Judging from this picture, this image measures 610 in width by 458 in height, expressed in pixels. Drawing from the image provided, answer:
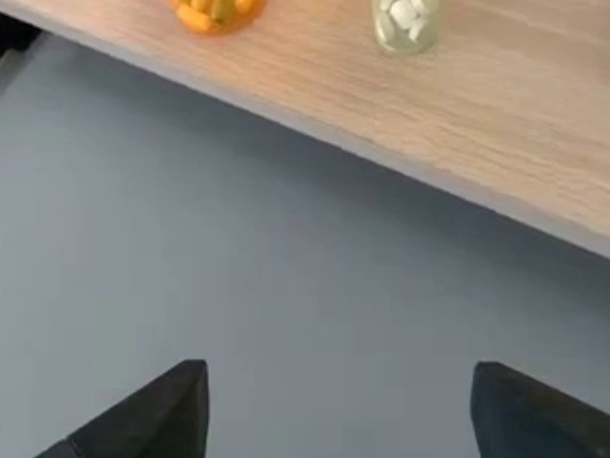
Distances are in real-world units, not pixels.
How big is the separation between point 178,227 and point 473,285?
4.81 inches

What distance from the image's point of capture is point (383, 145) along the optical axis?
0.694 ft

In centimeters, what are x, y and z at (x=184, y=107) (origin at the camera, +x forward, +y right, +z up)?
(29.2, -5.6, 5.6)

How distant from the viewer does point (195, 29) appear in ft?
0.801

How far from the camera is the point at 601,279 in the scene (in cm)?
22.5

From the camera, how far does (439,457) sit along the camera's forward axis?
0.680 ft

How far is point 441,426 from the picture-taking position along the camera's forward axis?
0.212 metres

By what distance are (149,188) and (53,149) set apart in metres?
0.058

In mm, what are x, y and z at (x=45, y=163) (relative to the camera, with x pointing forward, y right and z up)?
(292, -122, 31)

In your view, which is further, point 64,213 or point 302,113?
point 64,213

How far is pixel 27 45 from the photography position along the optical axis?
12.93 inches

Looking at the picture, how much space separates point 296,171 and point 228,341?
77 millimetres

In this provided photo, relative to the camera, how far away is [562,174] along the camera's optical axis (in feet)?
0.640

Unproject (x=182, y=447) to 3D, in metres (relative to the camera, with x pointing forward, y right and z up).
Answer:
(0.085, -0.017, -0.031)

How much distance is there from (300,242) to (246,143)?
55mm

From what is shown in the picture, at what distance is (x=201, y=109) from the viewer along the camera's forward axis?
0.290 meters

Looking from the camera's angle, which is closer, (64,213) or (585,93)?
(585,93)

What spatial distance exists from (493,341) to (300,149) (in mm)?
112

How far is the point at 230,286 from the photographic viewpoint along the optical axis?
24.8 cm

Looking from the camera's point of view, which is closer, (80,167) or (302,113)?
(302,113)

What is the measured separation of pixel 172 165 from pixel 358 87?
0.320 ft
